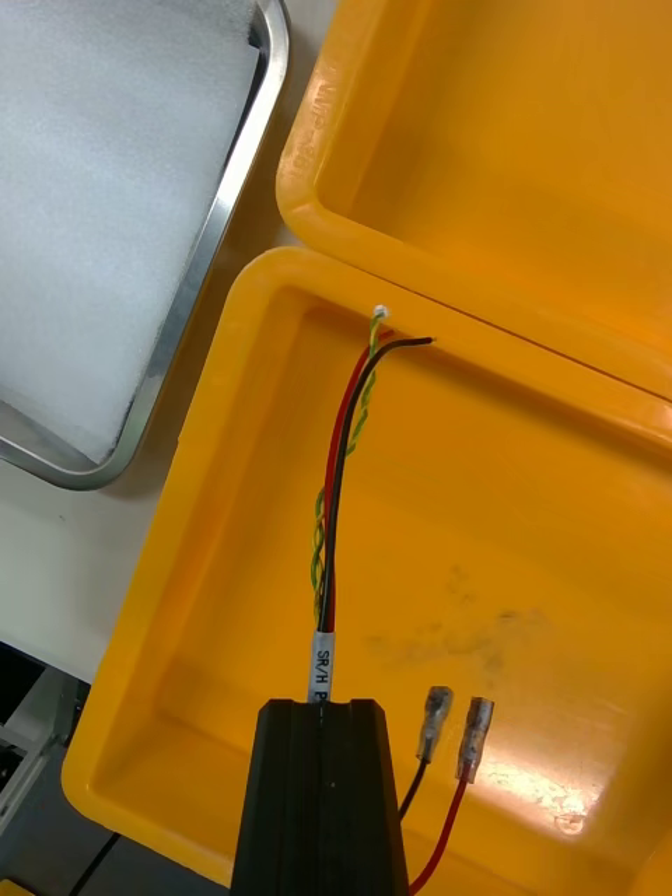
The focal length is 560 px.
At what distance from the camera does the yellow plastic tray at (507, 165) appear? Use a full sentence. The distance from the camera to the yellow plastic tray at (507, 165) is 25.4cm.
